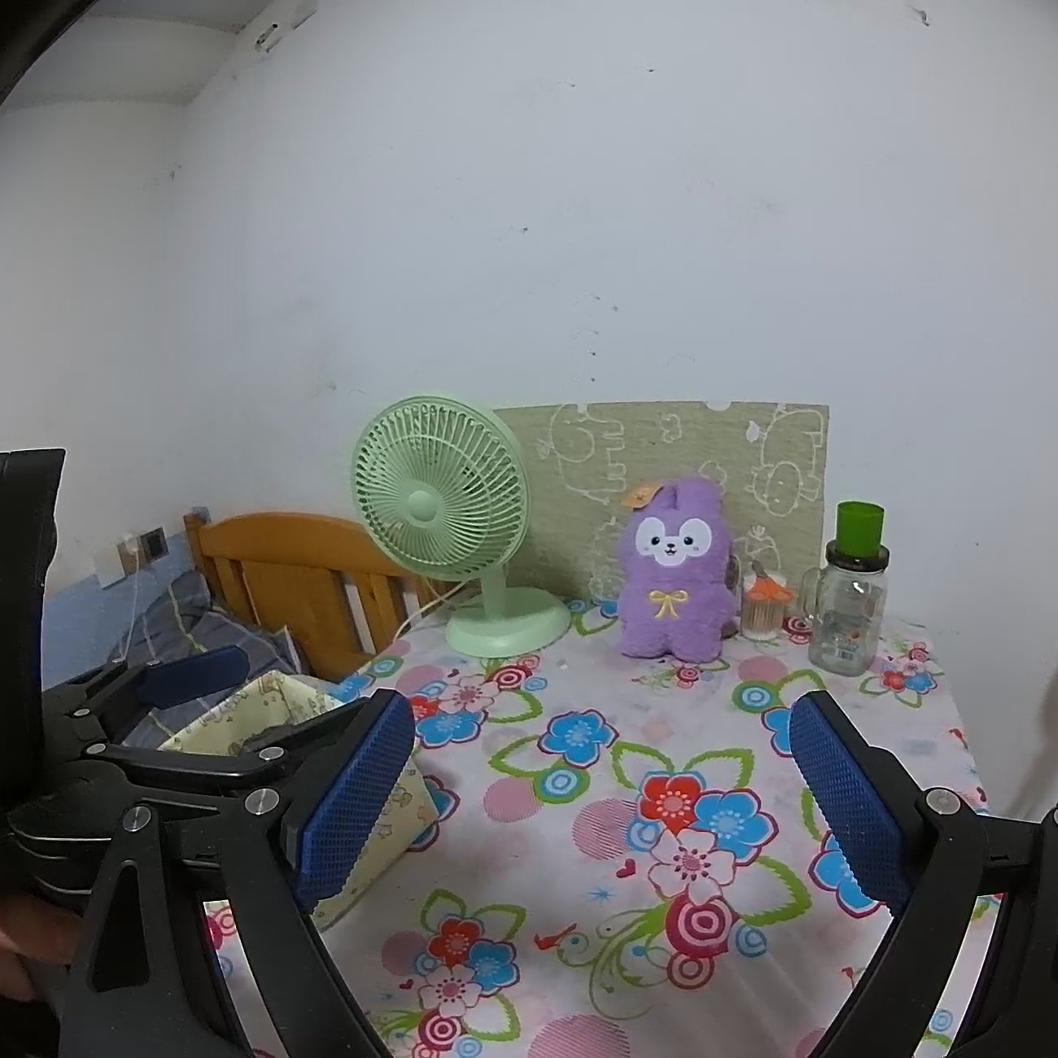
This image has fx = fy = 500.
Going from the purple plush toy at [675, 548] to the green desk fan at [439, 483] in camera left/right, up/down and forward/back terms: 25 centimeters to the left, 7 centimeters up and 9 centimeters back.
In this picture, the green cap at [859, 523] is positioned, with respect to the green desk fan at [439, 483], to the right.
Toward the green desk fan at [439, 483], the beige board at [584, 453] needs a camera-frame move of 14 centimeters to the left, 7 centimeters down and 19 centimeters back.
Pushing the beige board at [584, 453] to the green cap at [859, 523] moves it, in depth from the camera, closer
